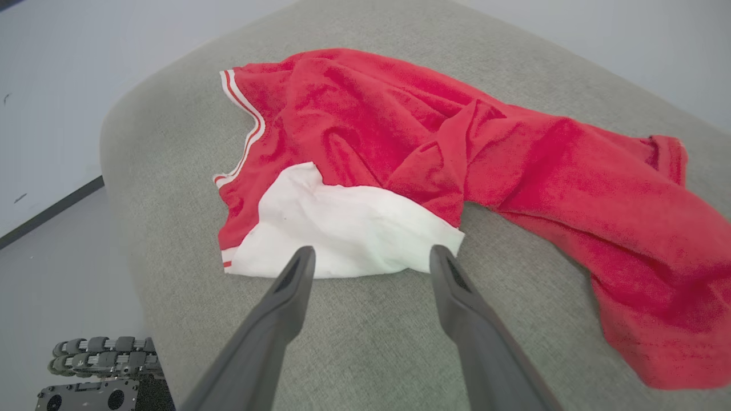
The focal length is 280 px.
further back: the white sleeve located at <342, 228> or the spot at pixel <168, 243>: the spot at pixel <168, 243>
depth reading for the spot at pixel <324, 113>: 22.4 cm
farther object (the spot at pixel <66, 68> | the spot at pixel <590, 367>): the spot at pixel <66, 68>
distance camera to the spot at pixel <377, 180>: 20.5 cm
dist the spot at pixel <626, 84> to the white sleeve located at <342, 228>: 30.0 cm
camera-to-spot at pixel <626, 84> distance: 25.4 cm
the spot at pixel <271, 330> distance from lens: 7.1 cm
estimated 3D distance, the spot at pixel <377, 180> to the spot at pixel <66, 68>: 86.0 cm
